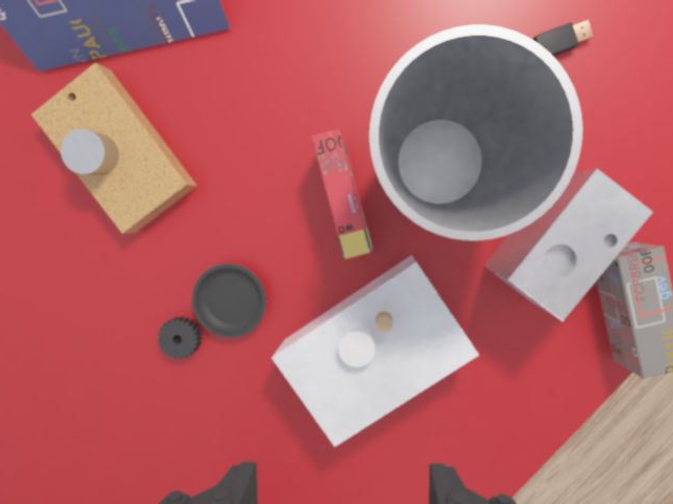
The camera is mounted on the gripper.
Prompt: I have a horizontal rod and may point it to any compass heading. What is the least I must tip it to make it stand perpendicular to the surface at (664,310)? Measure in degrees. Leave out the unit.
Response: 90

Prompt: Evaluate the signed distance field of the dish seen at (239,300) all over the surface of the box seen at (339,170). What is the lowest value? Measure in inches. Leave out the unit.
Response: 2.7

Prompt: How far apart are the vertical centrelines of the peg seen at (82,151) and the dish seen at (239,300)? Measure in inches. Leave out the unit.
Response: 5.5

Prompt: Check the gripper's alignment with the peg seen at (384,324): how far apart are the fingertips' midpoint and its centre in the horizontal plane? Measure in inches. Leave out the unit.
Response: 1.4

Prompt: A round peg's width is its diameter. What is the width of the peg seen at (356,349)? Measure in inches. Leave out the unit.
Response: 1.0

